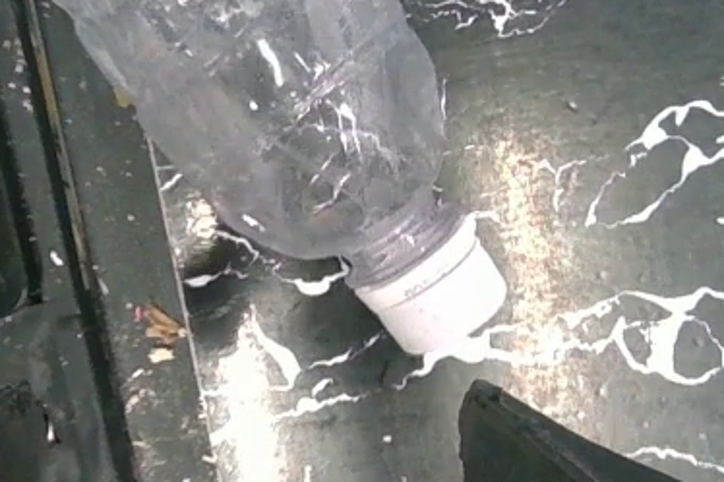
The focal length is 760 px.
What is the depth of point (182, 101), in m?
0.162
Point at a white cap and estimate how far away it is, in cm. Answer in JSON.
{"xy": [442, 301], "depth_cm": 17.2}
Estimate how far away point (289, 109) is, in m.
0.158
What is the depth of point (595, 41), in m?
0.193
